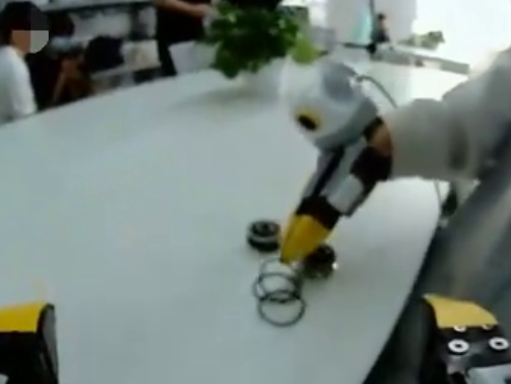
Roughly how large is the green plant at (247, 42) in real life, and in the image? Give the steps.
Real size ≈ 26.6 cm
Edge pixels: (205, 37), (293, 49)
Size in pixels = √((293 - 205)² + (49 - 37)²) = 89 px
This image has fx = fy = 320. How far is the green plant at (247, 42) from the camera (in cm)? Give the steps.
Distance from the camera = focal length × real size / size in pixels = 320 × 26.6 / 89 = 95.6 cm
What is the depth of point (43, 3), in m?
1.669
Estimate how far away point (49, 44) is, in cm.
158.9
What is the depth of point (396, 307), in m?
0.259
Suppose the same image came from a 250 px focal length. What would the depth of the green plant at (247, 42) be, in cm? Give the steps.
Distance from the camera = focal length × real size / size in pixels = 250 × 26.6 / 89 = 74.7 cm
